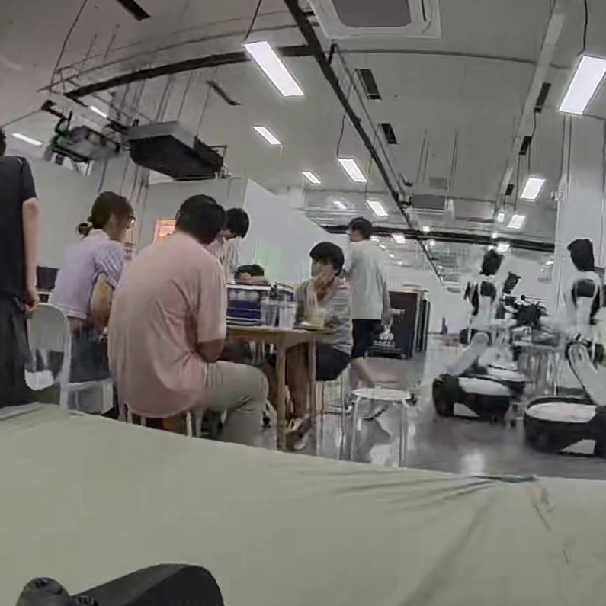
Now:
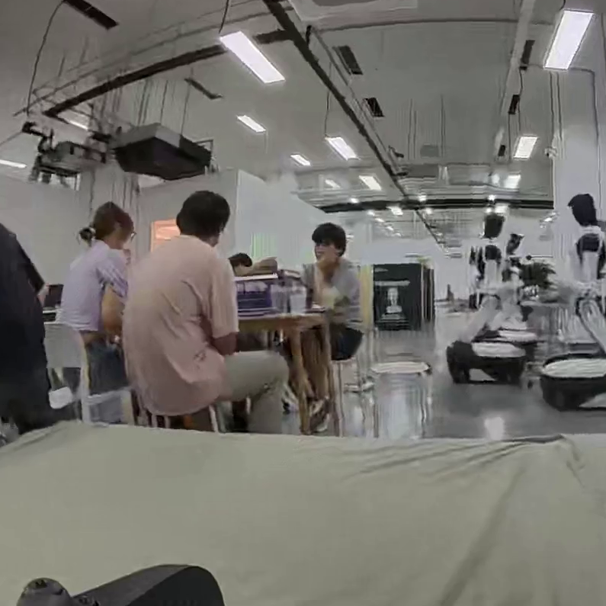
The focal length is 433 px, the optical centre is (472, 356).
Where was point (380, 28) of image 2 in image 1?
[403, 55]
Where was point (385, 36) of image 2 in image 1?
[406, 64]
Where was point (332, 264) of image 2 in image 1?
[327, 283]
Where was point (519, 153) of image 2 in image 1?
[525, 194]
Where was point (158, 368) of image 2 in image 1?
[139, 366]
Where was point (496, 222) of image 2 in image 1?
[495, 259]
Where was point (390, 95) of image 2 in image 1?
[405, 123]
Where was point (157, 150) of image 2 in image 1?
[170, 148]
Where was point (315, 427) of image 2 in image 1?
[292, 444]
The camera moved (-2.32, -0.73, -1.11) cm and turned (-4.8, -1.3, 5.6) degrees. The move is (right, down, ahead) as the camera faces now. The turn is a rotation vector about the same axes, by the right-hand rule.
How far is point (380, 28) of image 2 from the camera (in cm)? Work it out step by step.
Same point in image 1: (403, 55)
Lens distortion: too large to triangulate
Depth ~ 509.3 cm
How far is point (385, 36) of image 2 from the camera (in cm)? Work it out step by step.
Same point in image 1: (406, 64)
Lens distortion: too large to triangulate
Depth ~ 527.7 cm
